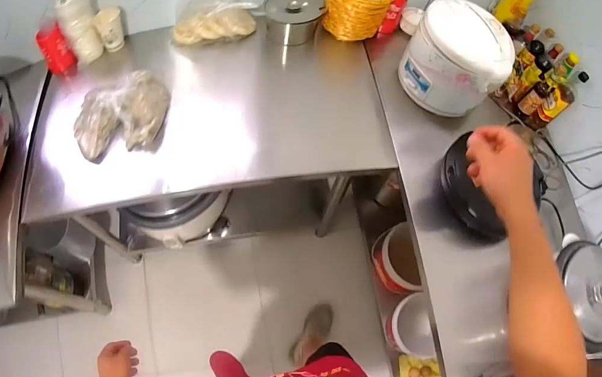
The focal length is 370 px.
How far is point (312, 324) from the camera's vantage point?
4.472ft

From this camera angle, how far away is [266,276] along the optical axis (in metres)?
1.535

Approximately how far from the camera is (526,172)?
397 millimetres

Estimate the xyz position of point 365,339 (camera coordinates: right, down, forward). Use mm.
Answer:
(264, 627, 1430)

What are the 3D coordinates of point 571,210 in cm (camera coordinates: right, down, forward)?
(83.4, 3.2, 92.1)

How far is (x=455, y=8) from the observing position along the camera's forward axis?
2.606ft

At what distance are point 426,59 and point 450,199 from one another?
35.2cm

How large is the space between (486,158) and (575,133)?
794 millimetres

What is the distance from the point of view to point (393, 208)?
147.6cm

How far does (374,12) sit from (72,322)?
5.428ft

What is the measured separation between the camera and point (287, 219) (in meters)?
1.538

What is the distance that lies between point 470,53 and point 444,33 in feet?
0.258

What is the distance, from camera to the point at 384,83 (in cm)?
101.3

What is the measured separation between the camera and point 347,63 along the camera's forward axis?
108.8cm

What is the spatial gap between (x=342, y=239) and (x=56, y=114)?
1314 millimetres

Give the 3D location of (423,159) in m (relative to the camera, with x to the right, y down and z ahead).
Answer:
(0.301, -0.077, 0.882)

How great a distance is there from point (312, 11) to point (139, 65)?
144.2cm

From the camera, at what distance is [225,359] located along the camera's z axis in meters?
0.757
